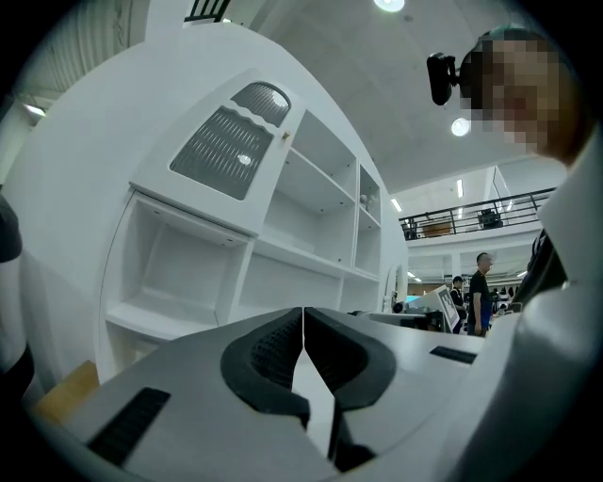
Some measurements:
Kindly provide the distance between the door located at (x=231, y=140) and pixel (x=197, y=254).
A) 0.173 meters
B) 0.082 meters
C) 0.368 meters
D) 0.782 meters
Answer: C
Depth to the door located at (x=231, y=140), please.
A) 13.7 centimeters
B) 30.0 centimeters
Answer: B
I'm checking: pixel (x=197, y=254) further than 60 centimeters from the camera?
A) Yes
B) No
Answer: B
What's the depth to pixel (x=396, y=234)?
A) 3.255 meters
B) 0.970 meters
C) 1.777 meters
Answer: C
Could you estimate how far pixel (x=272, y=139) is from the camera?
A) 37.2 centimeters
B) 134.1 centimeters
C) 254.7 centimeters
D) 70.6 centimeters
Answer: A
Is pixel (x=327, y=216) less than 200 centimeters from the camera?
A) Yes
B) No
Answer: A
